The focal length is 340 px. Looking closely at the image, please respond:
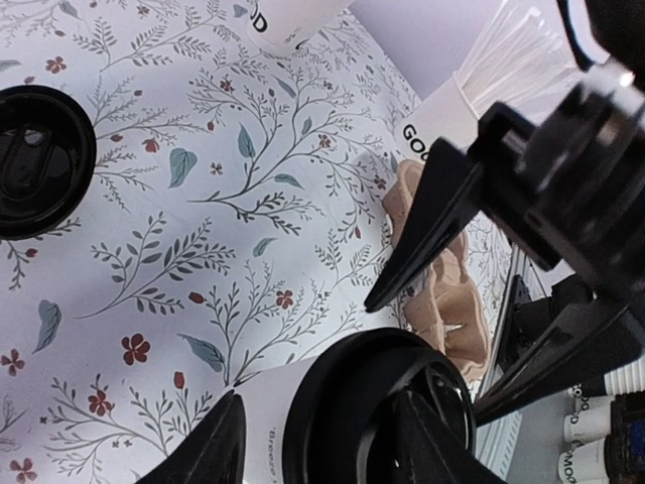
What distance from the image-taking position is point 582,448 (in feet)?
1.419

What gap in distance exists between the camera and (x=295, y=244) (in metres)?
0.253

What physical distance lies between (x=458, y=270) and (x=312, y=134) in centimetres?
18.7

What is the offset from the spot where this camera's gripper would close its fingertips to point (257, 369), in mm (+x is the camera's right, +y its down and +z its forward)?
(-39, 30, 104)

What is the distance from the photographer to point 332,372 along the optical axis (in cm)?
10.5

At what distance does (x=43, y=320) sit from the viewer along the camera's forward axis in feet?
0.429

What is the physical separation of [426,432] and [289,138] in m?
0.261

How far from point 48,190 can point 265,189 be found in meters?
0.152

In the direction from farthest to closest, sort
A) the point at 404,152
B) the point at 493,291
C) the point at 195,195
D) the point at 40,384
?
the point at 493,291
the point at 404,152
the point at 195,195
the point at 40,384

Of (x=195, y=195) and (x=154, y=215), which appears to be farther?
(x=195, y=195)

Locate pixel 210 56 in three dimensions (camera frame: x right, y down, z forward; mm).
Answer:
(-97, -159, 266)

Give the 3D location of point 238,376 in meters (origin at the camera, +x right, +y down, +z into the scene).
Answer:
(-0.048, 0.083, 0.188)

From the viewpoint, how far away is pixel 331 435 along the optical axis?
3.62 inches

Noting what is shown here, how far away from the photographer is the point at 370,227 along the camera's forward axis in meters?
0.315

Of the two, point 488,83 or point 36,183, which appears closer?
point 36,183

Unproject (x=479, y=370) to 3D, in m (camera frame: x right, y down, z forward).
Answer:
(0.144, 0.121, 0.272)

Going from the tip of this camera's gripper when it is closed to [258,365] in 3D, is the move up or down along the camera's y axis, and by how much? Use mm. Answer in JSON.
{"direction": "down", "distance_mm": 27}

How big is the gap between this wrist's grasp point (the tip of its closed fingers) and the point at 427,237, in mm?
74

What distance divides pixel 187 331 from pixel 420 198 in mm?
143

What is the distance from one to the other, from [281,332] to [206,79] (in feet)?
0.681

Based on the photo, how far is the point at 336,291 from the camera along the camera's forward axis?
261 mm

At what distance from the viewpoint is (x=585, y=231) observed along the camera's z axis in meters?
0.094

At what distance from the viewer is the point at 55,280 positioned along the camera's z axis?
0.142 m

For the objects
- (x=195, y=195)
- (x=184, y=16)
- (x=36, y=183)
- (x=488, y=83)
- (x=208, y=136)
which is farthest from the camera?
(x=488, y=83)

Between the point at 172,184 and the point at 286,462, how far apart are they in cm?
17.7

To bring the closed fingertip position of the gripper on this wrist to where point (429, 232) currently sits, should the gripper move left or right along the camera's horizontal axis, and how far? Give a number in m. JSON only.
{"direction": "right", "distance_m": 0.042}

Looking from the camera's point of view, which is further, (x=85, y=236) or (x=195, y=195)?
(x=195, y=195)
